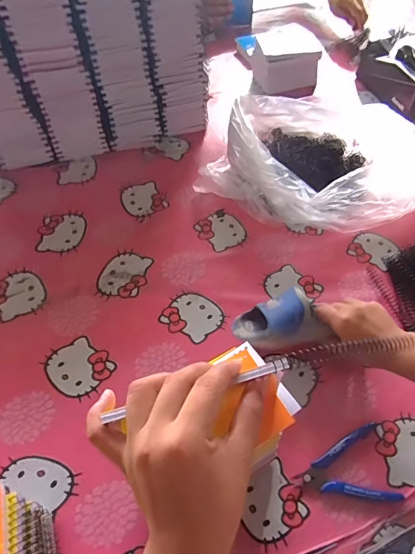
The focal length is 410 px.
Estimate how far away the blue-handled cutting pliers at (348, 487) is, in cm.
48.4
